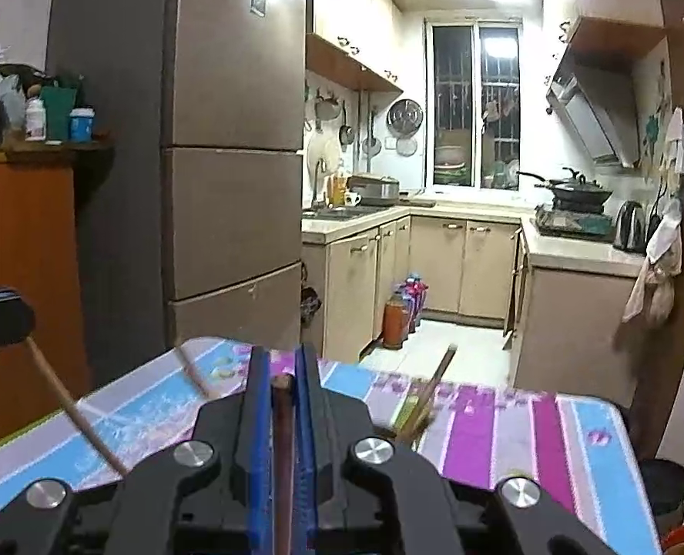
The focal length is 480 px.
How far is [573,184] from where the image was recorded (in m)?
2.135

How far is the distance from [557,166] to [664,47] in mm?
1828

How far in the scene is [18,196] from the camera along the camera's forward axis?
826 mm

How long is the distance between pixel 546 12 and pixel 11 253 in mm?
3074

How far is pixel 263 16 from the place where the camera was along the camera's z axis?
111.5cm

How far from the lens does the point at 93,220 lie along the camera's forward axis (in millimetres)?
1088

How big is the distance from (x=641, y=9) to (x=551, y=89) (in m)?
1.587

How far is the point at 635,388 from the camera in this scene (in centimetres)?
154.4

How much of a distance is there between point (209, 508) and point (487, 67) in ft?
12.407

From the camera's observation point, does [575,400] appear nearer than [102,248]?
Yes

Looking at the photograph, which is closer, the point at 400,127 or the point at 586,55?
the point at 586,55

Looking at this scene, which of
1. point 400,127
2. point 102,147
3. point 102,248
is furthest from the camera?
point 400,127

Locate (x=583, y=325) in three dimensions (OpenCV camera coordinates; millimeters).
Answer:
(889, 186, 1571)

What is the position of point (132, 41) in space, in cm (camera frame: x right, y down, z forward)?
(-48.3, -55.8, 93.7)

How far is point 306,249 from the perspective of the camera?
1921mm

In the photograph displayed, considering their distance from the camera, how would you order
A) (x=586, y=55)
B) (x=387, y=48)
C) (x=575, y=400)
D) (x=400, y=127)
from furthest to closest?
(x=400, y=127)
(x=387, y=48)
(x=586, y=55)
(x=575, y=400)

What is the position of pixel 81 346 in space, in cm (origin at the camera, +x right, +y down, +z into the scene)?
(-64.4, 18.3, 104.6)

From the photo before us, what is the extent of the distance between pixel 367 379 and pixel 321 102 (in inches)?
97.75

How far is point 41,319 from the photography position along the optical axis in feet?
3.035

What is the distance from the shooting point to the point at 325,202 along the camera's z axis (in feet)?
9.982

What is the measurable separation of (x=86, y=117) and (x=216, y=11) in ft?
1.298

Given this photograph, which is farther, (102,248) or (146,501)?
(102,248)

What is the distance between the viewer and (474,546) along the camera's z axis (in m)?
0.070
